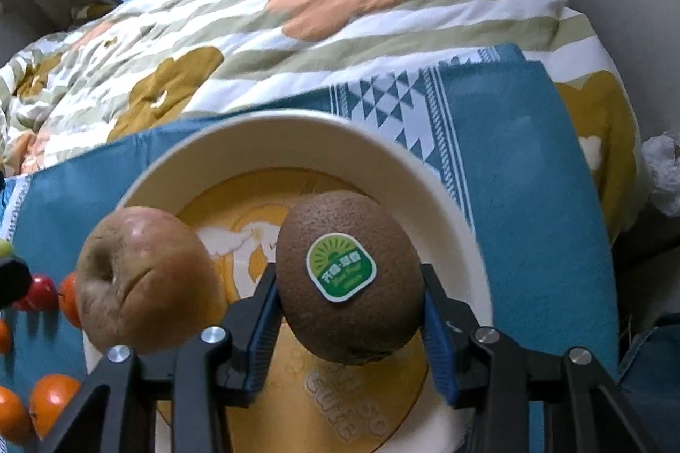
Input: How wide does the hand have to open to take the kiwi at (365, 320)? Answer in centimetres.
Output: 4.7 cm
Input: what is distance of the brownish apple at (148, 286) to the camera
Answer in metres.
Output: 0.092 m
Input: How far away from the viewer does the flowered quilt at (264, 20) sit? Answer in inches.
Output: 23.0 in
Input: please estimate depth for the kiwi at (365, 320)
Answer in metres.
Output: 0.091 m
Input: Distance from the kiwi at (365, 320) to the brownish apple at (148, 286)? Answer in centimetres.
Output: 7.2 cm
